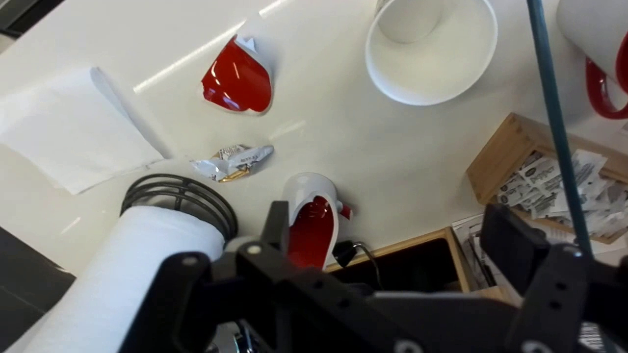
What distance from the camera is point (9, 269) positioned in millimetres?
1014

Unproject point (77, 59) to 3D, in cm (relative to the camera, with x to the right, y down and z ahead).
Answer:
(-26.2, -13.1, 39.5)

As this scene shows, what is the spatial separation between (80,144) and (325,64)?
1.082ft

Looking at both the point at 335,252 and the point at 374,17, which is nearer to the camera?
the point at 374,17

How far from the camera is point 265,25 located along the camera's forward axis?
35.7 cm

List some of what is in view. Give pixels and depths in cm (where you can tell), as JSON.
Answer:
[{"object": "white counter", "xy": [387, 142], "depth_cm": 43.2}, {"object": "paper cup", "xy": [436, 83], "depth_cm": 33.6}, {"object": "cable", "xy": [554, 108]}, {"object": "broken cup", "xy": [309, 189], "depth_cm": 43.7}, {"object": "crumpled wrapper", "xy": [233, 162], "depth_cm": 41.3}, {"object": "curved red shard", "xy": [238, 80], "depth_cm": 37.0}]

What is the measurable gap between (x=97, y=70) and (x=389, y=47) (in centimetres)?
31.9

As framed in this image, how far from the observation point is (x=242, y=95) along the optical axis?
0.383 metres

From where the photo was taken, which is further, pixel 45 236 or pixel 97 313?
pixel 45 236

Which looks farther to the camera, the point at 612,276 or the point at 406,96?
the point at 406,96

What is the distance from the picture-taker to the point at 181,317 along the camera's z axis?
0.280ft

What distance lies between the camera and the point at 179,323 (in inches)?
3.28

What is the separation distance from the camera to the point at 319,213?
0.453 metres

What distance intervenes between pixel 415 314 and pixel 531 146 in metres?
0.334

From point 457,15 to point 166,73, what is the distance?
1.003 ft

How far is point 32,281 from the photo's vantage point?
1052 mm

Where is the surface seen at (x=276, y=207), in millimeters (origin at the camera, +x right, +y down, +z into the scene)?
(-17, 12, 149)

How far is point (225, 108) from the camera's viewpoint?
385mm
